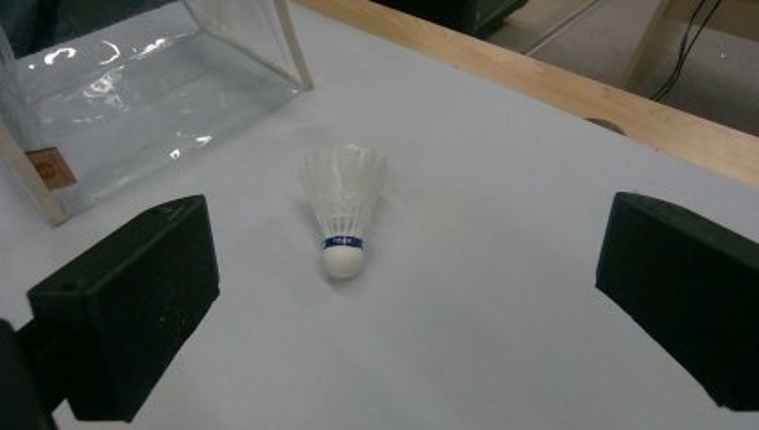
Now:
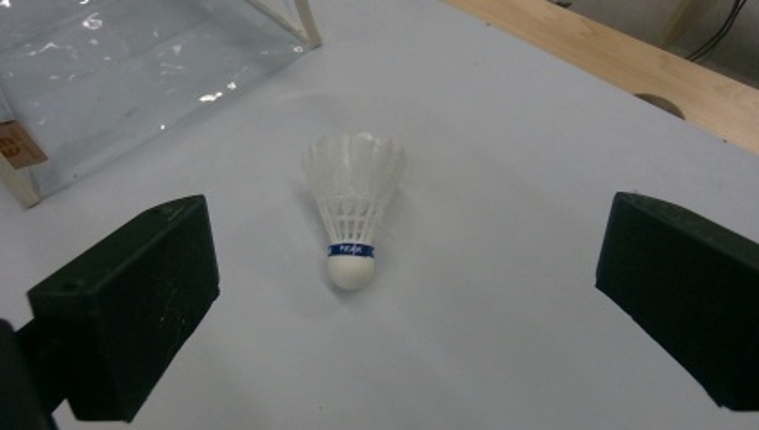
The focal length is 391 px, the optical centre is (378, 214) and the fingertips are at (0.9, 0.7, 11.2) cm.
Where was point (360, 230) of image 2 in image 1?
[351, 225]
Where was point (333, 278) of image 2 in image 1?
[327, 268]
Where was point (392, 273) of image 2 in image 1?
[381, 265]
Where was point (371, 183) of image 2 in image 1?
[358, 185]
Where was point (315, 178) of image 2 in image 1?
[311, 184]
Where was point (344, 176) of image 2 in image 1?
[335, 179]
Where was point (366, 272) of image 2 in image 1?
[357, 261]
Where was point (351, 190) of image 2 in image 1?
[342, 191]
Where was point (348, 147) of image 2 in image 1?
[337, 156]
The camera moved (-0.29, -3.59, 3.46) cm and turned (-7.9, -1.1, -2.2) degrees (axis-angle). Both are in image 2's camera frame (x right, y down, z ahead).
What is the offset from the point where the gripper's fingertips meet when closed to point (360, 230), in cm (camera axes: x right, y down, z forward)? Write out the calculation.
Same point in image 1: (351, 225)
Lens distortion: small
Without the rotation = (351, 225) rotated by (7.9, 1.1, 2.2) degrees = (359, 170)
Disparity in y = 170 - 230 = -60 px
Pixels from centre = 170 - 214 = -44 px
Depth = (focal length × move down - pixels from centre × move ahead) / disparity = (391 × (-3.59) - (-44) × 3.46) / (-60) = (-1403.69 - (-152.24)) / (-60) = -1251.45 / (-60) = 20.9 cm
Right of the camera = (x - centre x) × depth / focal length = (360 - 378) × 20.9 / 391 = -1.0 cm
Down from the camera = (y - centre y) × depth / focal length = (230 - 214) × 20.9 / 391 = 0.9 cm
Offset = (right, down, depth) - fingertips = (-1.0, 0.9, 20.9) - (0.9, 0.7, 11.2) = (-1.9, 0.2, 9.7) cm
Between the fingers? no
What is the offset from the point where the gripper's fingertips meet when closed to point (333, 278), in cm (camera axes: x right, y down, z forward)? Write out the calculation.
Same point in image 1: (327, 268)
Lens distortion: small
Without the rotation = (327, 268) rotated by (7.9, 1.1, 2.2) degrees = (334, 212)
Disparity in y = 212 - 278 = -66 px
Pixels from centre = 212 - 214 = -2 px
Depth = (focal length × move down - pixels from centre × move ahead) / disparity = (391 × (-3.59) - (-2) × 3.46) / (-66) = (-1403.69 - (-6.92)) / (-66) = -1396.77 / (-66) = 21.2 cm
Right of the camera = (x - centre x) × depth / focal length = (333 - 378) × 21.2 / 391 = -2.4 cm
Down from the camera = (y - centre y) × depth / focal length = (278 - 214) × 21.2 / 391 = 3.5 cm
Offset = (right, down, depth) - fingertips = (-2.4, 3.5, 21.2) - (0.9, 0.7, 11.2) = (-3.3, 2.8, 10.0) cm
Between the fingers? no
